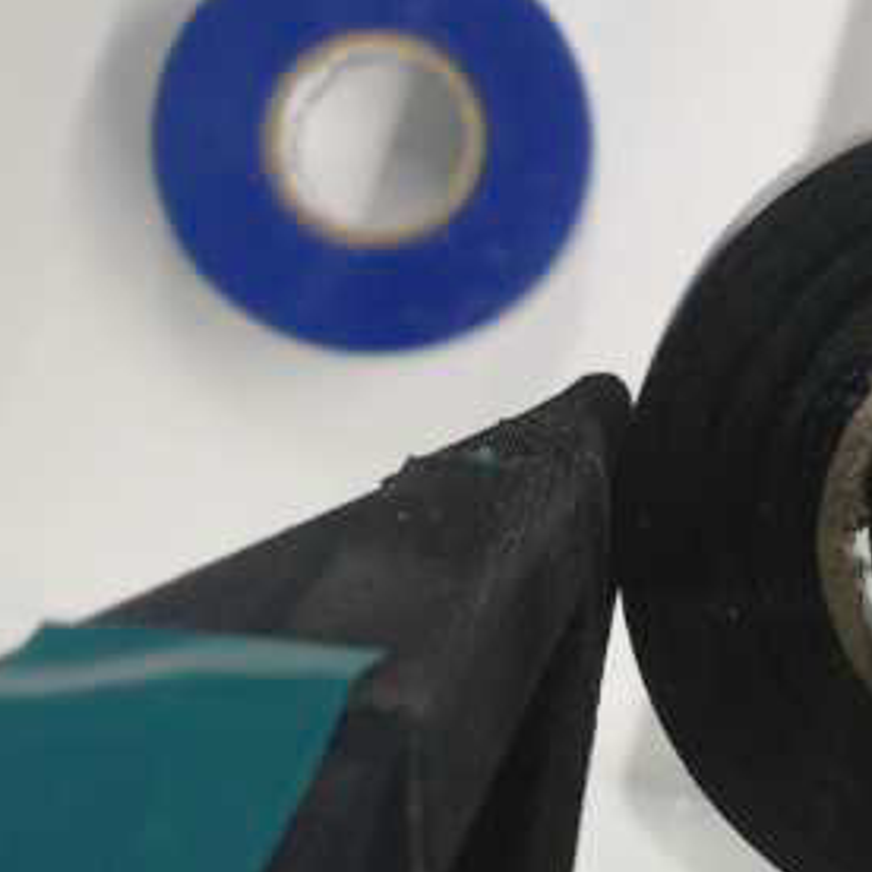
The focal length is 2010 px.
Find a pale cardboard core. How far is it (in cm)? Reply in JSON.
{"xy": [377, 124], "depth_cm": 35.3}
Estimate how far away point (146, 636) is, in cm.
9.8
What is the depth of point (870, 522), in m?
0.154
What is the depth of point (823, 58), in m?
0.368
